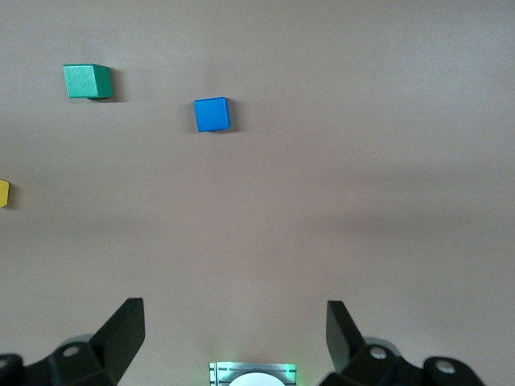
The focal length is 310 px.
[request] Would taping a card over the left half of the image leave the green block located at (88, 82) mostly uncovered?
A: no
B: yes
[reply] A
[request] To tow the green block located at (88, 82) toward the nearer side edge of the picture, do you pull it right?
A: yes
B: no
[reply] B
